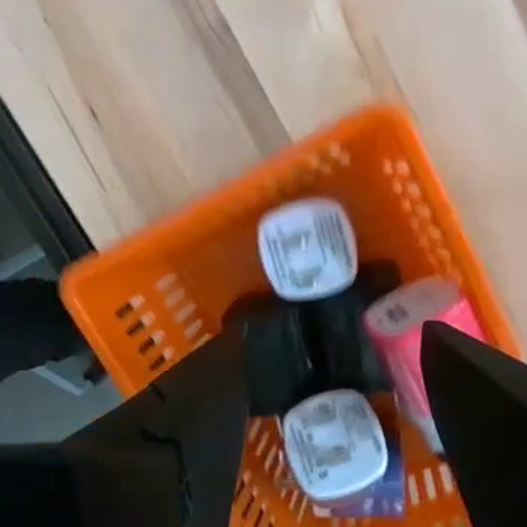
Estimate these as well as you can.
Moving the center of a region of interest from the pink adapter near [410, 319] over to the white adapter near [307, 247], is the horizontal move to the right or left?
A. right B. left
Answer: B. left
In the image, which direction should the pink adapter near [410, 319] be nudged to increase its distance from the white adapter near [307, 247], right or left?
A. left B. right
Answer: B. right
